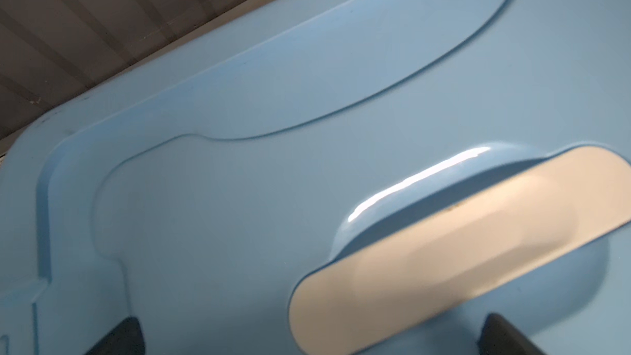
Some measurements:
the white oblong handle seen at column 466, row 252 distance (gripper tips)	53 mm
distance from fingertips to the pale blue plastic box lid seen at column 350, row 69	92 mm
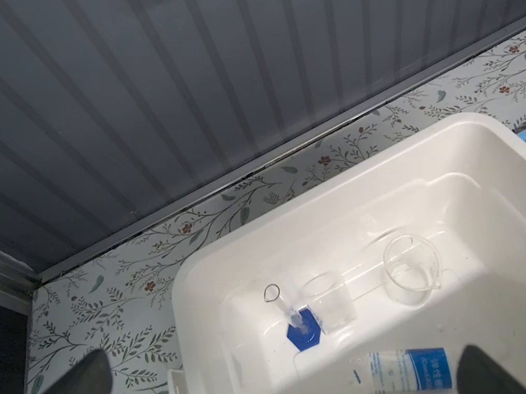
the white blue-labelled bottle seen at column 403, row 371 distance (gripper tips)	316 mm
